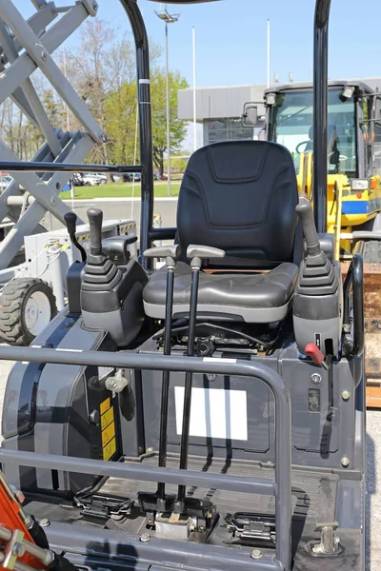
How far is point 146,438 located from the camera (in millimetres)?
2836

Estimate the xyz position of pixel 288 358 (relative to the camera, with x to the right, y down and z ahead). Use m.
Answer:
(0.41, 0.31, 2.53)

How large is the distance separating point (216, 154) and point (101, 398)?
57.0 inches

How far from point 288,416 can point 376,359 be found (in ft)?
9.11

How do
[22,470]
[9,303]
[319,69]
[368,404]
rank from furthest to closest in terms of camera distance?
[9,303] → [368,404] → [319,69] → [22,470]

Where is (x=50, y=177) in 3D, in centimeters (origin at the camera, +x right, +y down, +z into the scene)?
(-151, -117, 654)

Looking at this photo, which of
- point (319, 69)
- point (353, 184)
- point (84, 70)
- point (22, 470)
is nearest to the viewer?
point (22, 470)

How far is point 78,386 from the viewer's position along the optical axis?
2.52 metres

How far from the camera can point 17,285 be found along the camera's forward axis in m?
5.47

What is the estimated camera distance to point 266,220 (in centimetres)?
310

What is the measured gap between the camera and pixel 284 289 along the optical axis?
8.43 ft

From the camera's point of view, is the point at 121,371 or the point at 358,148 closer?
the point at 121,371

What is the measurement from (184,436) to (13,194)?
568 centimetres

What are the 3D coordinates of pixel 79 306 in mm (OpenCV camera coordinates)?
(-535, 103, 2906)

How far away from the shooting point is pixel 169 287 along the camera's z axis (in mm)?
2342

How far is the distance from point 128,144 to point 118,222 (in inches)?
1042

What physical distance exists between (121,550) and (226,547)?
331 mm

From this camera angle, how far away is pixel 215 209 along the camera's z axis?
3.20 meters

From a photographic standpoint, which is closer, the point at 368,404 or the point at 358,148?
the point at 368,404

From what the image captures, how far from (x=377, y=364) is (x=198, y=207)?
6.05 feet

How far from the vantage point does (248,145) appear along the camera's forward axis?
10.5 feet

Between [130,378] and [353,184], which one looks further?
[353,184]

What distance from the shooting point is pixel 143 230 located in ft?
11.9
